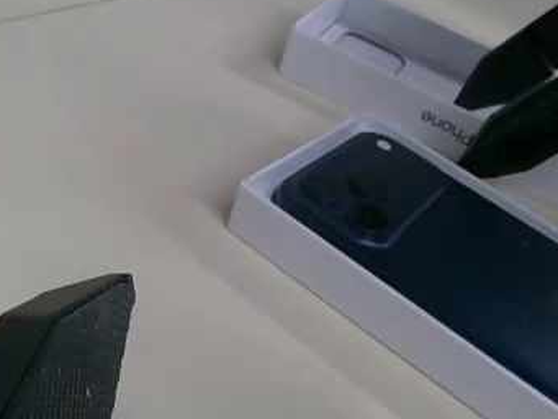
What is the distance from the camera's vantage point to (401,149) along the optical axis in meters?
0.258

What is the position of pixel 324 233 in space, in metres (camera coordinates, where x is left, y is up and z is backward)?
(-0.015, -0.008, -0.206)

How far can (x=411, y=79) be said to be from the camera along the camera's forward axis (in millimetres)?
355

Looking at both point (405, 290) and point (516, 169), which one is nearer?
point (405, 290)

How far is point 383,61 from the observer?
360mm

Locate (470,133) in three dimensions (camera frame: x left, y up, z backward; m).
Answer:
(-0.089, 0.035, -0.298)

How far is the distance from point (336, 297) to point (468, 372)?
4.6 cm

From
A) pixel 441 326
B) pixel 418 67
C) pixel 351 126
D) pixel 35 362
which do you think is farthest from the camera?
pixel 418 67

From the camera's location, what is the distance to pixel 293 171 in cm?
23.1

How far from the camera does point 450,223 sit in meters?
0.229

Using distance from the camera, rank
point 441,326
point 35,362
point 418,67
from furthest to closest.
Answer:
point 418,67
point 441,326
point 35,362

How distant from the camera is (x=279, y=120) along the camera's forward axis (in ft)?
0.937

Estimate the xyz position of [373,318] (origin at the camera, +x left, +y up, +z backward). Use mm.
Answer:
(-30, -34, -199)

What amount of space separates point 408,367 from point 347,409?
29mm

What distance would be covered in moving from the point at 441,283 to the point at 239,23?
7.96 inches

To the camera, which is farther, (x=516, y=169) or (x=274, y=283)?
(x=516, y=169)

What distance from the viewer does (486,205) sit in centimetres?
24.5

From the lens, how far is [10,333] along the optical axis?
0.074m

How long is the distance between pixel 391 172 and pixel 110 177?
102 millimetres

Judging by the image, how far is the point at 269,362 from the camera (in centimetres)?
18.2

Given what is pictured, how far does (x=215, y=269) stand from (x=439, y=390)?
0.079 meters

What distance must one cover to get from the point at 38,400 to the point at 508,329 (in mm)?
159

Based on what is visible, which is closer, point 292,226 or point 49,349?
point 49,349
